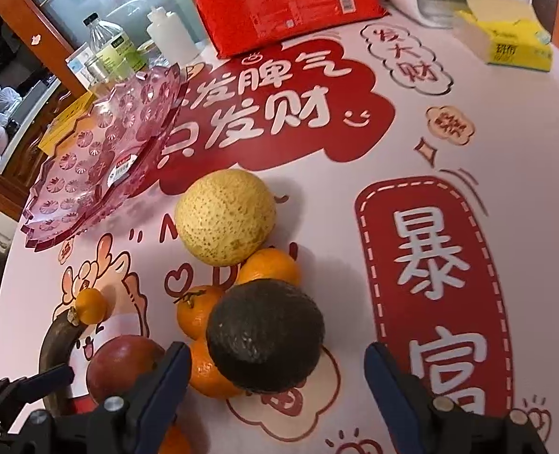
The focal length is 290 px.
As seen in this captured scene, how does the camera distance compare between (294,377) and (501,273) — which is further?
(501,273)

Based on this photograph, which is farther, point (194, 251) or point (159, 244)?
point (159, 244)

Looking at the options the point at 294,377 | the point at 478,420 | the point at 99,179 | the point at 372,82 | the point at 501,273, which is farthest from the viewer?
the point at 99,179

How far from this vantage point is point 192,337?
17.3cm

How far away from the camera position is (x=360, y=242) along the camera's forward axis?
7.76 inches

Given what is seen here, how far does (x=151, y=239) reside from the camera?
25.6cm

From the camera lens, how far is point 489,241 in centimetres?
16.9

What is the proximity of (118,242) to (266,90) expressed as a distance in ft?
0.796

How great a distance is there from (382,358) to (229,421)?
0.130m

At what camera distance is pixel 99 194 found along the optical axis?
32.8 centimetres

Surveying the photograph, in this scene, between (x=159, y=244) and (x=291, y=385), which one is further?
(x=159, y=244)

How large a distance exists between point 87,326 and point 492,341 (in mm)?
352

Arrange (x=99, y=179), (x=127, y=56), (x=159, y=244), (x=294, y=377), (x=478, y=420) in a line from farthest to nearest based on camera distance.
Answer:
(x=127, y=56) → (x=99, y=179) → (x=159, y=244) → (x=294, y=377) → (x=478, y=420)

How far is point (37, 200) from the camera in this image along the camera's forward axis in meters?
0.286

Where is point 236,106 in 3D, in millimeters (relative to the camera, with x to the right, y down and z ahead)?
(-51, -147, 321)

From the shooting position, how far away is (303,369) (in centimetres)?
11.4

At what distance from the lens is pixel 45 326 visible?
0.254 meters

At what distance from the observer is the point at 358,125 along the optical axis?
0.253m

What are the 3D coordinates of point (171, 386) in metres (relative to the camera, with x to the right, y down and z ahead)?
(-0.037, 0.053, 0.081)

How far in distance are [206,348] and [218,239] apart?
65mm

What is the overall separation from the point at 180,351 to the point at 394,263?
5.79 inches

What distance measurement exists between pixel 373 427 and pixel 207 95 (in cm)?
40.5

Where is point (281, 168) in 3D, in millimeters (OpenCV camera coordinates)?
(2, -52, 250)
